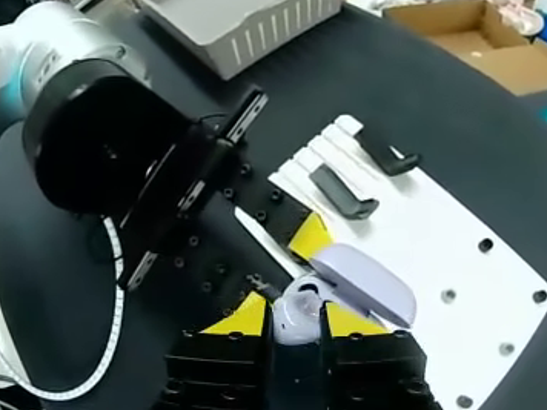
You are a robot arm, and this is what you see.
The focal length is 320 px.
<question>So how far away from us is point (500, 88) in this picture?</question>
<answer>324 mm</answer>
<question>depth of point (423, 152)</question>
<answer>309 mm</answer>
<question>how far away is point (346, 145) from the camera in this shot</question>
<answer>320 mm</answer>
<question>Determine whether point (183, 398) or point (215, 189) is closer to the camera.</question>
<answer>point (183, 398)</answer>
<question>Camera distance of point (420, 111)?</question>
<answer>329 mm</answer>
